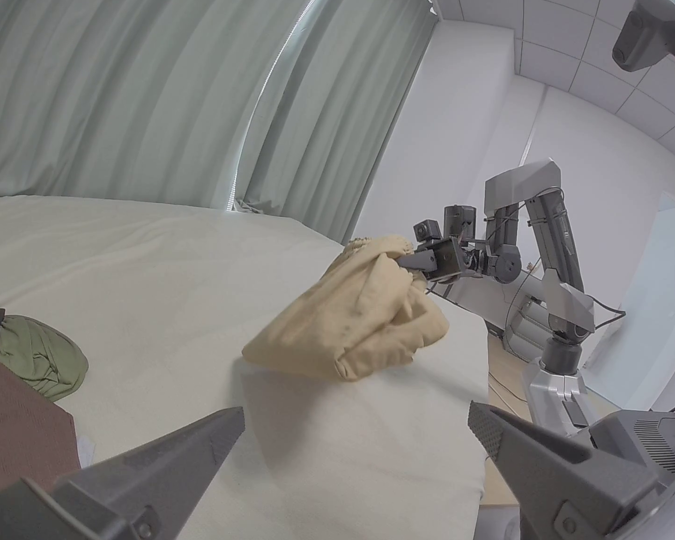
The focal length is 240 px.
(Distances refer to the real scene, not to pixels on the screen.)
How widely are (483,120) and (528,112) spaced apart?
39.15 inches

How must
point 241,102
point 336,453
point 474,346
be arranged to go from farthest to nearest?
point 241,102 > point 474,346 > point 336,453

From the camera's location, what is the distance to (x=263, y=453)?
223 mm

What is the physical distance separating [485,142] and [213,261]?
273.6 centimetres

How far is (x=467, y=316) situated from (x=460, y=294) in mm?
1654

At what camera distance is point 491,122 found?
198.7 centimetres

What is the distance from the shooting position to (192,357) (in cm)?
30.9

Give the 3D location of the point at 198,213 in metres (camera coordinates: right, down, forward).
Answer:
(-0.649, -0.271, 1.048)

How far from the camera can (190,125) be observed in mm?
966

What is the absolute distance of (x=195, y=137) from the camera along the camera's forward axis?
3.327 ft

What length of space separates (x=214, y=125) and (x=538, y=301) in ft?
9.469

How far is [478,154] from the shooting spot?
6.793ft

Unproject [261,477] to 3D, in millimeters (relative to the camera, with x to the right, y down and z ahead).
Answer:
(-82, 213, 194)

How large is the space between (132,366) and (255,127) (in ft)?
4.425

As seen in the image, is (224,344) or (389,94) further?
(389,94)

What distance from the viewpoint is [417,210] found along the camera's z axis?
2.138 meters

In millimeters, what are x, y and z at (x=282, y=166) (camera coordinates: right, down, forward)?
(-355, -671, 1497)

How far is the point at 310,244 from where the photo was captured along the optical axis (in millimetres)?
1204

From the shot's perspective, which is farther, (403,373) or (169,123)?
(169,123)

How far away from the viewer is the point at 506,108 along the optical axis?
6.979ft

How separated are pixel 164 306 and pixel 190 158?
1001 millimetres

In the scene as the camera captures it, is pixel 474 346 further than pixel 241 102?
No

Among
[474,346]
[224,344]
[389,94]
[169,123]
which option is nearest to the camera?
[224,344]
